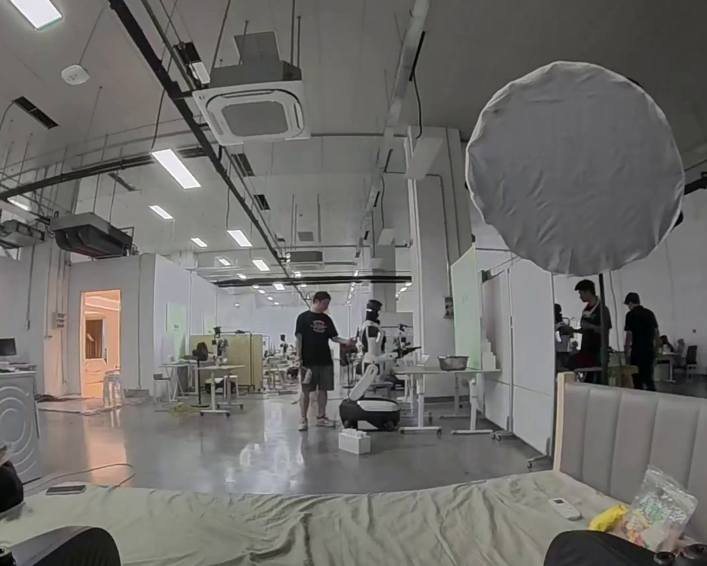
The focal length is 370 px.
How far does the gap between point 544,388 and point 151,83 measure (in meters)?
6.69

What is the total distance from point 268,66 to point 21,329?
6.98 metres

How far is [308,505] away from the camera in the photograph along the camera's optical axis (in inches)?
40.52

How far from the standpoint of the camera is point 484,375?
447.7 cm

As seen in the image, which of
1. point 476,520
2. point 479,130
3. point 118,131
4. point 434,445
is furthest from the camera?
point 118,131

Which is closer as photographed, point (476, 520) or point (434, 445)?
point (476, 520)

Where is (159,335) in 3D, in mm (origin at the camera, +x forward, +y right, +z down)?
(6714, -3824, 938)

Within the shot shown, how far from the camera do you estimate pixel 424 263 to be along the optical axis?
258.49 inches

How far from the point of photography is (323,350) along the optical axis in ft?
14.71

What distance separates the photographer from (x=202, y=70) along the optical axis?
196.68 inches

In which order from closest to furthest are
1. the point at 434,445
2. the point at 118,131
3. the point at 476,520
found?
the point at 476,520 → the point at 434,445 → the point at 118,131

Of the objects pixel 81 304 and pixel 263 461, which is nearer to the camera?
pixel 263 461

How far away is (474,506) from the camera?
98.4 centimetres

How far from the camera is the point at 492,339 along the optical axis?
14.049 ft

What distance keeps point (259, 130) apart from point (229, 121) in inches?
13.41

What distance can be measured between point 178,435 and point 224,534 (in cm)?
375.8

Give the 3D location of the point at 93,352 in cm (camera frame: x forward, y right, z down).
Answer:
(648.0, -539.6, 125.5)

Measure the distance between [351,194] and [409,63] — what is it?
190.98 inches

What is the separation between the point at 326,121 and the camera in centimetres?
676.4

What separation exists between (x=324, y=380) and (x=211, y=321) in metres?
4.28

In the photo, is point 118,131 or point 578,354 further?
point 118,131

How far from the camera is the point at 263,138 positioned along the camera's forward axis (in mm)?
3911

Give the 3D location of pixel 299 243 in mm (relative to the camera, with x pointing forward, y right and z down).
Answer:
(8969, -1275, -967)
